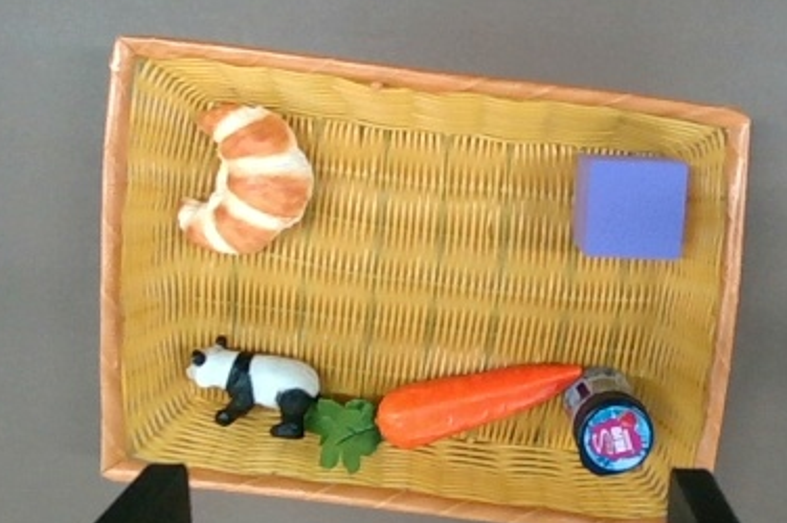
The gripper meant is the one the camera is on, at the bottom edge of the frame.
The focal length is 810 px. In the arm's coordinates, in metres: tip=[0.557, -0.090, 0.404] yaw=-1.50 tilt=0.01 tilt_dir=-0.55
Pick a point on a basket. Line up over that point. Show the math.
Basket: at (434, 262)
Where the gripper would land: (462, 254)
Gap right in the image ≈ -0.019 m
Gap up in the image ≈ -0.006 m
Image right, in the arm's axes = (cos(yaw), sin(yaw)) = (cos(-1.50), sin(-1.50)) = (0.071, -0.997)
Image up, in the arm's axes = (-sin(yaw), cos(yaw)) = (0.997, 0.071)
Move = gap right * image right + gap up * image up = -0.019 * (0.071, -0.997) + (-0.006) * (0.997, 0.071) = (-0.007, 0.019) m
New position = tip + move = (0.557, -0.090) + (-0.007, 0.019) = (0.550, -0.071) m
Length of the move = sqrt((-0.007)^2 + 0.019^2) = 0.02025 m
Lined up before moving (within 0.02 m)? 0.02025 >= 0.02, so no
